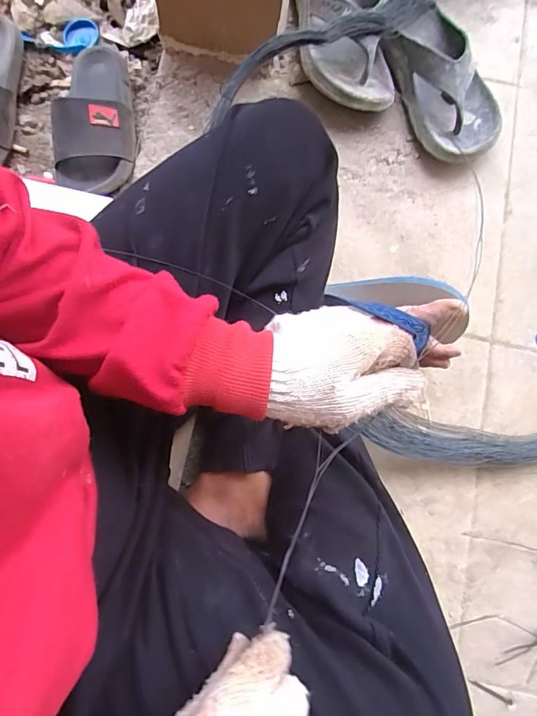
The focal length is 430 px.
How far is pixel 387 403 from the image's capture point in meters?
0.290

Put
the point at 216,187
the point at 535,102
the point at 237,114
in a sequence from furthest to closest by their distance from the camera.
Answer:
the point at 535,102, the point at 237,114, the point at 216,187

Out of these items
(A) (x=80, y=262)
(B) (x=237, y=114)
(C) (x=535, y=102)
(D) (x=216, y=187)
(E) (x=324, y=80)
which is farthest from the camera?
(C) (x=535, y=102)

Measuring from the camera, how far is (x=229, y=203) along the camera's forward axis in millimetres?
381

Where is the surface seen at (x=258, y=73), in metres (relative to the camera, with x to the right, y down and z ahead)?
(-0.016, -0.413, 0.631)

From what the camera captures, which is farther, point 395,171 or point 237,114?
point 395,171

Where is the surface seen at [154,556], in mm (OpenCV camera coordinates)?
(-91, 156, 335)

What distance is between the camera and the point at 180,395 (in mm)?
271

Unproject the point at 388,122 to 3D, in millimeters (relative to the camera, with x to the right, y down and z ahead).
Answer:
(170, -339, 636)

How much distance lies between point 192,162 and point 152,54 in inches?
16.73

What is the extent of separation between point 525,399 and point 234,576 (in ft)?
1.417

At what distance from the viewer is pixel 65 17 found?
67.5cm

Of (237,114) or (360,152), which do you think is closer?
(237,114)

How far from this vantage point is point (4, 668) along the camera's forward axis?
7.78 inches

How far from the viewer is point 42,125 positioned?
2.162 feet

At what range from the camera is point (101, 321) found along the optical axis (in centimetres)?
26.4

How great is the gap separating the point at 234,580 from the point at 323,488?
0.107 meters

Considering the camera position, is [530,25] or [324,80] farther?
[530,25]

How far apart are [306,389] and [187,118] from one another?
535 mm

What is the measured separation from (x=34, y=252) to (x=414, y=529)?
491 mm

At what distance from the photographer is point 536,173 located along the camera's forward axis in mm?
640

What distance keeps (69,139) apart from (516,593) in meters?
0.793

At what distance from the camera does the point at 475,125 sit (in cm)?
61.7
